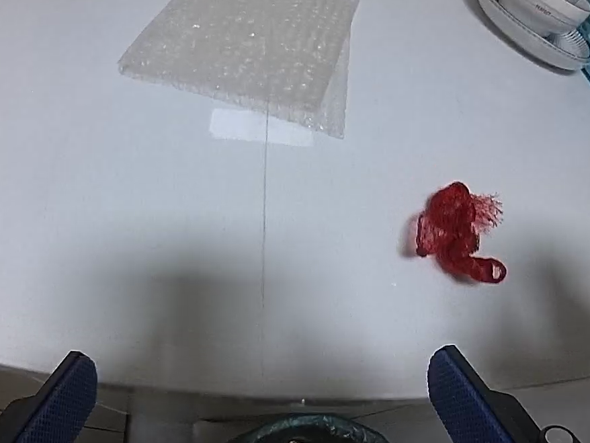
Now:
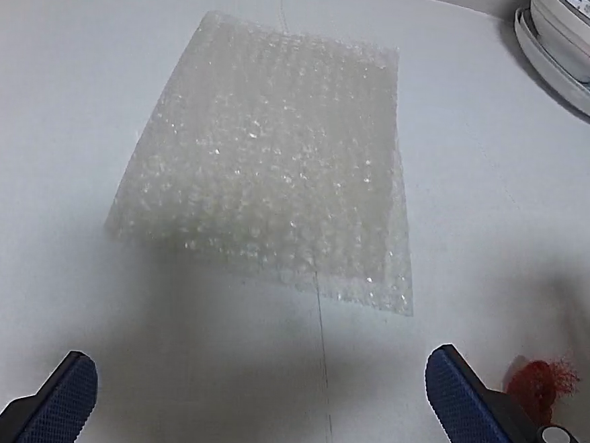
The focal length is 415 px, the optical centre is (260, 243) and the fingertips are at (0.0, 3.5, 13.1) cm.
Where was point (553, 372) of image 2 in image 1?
[474, 199]
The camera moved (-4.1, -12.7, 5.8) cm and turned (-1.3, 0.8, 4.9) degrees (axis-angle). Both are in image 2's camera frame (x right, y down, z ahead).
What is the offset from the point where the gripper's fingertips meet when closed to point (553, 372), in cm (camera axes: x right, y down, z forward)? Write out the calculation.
Match in image 1: (474, 199)
Lens distortion: too large to triangulate
Estimated depth ≈ 20.1 cm
Right of the camera ≈ 18.2 cm
Down from the camera ≈ 8.0 cm
From the fingertips = (right, down, depth) − fingertips = (18.2, 8.0, 20.1) − (0.0, 3.5, 13.1) = (18.2, 4.5, 7.0) cm
Between the fingers? no
